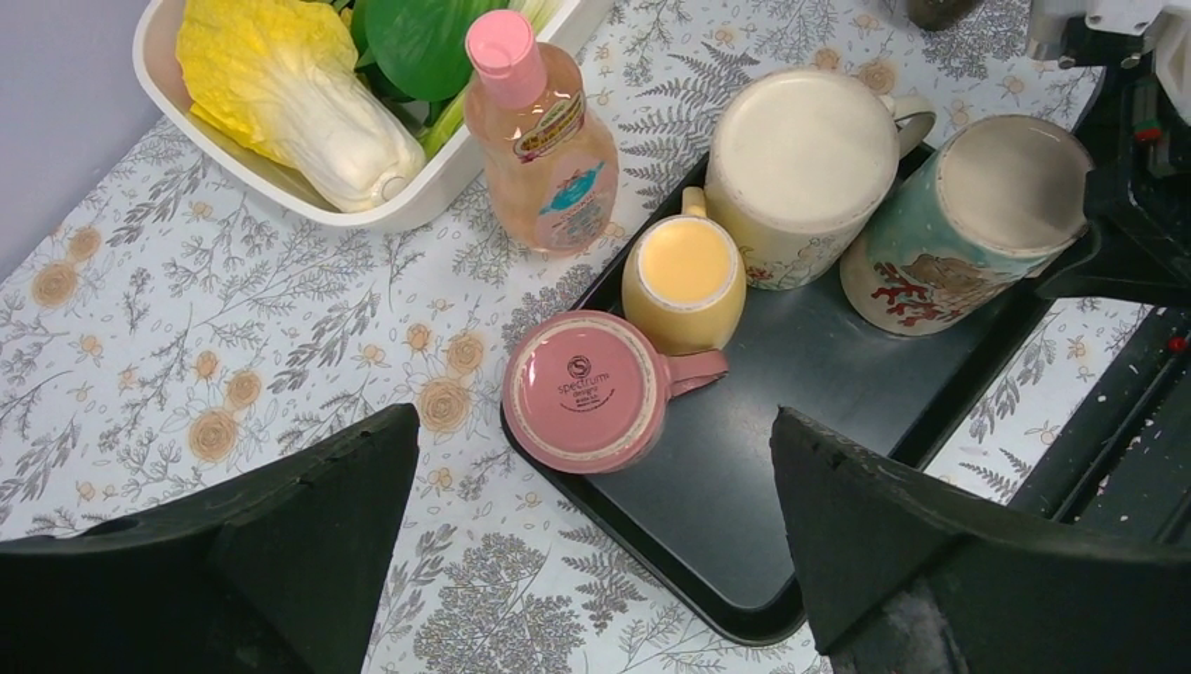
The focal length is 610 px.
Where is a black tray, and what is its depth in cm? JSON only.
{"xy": [886, 386], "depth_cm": 40.7}
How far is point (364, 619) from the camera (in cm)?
11.6
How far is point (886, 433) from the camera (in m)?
0.40
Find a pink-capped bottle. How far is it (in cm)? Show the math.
Pixel: (552, 164)
Endpoints: (483, 148), (593, 113)
Apparent size = sqrt((593 - 483)**2 + (148 - 113)**2) = 115 px
Actual size ~ 6.2 cm
Depth = focal length * actual size / apparent size = 610 * 6.2 / 115 = 32.9 cm
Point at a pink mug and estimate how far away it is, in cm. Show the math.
Pixel: (593, 382)
Endpoints: (582, 472), (631, 326)
Apparent size = sqrt((631 - 582)**2 + (472 - 326)**2) = 154 px
Actual size ~ 7.9 cm
Depth = focal length * actual size / apparent size = 610 * 7.9 / 154 = 31.3 cm
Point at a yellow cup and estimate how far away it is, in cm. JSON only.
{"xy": [684, 270], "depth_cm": 33.2}
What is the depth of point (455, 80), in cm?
43.5
